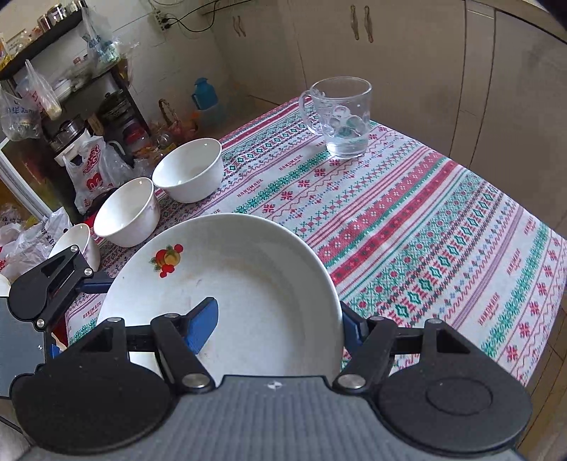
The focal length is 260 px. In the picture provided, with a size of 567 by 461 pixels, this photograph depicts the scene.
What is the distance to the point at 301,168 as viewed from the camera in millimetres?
352

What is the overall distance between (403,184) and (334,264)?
143mm

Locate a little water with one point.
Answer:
[342, 117]

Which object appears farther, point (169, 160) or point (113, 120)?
point (113, 120)

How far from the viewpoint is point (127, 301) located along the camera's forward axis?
0.535 ft

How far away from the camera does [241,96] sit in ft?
5.075

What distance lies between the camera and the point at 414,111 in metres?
0.737

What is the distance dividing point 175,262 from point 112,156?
47.86 inches

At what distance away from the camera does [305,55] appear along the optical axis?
0.954 metres

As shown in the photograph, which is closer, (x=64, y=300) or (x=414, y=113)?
(x=64, y=300)

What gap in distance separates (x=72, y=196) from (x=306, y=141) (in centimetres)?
141.7

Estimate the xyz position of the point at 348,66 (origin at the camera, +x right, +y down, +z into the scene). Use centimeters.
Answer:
(28.6, -68.5, 82.8)

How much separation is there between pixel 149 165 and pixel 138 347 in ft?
4.425

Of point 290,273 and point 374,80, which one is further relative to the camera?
point 374,80

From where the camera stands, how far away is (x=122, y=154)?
1280 millimetres

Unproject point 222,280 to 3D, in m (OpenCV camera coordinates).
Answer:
(-0.034, 0.024, 0.171)

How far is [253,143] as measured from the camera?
416mm

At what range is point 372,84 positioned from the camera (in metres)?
0.805
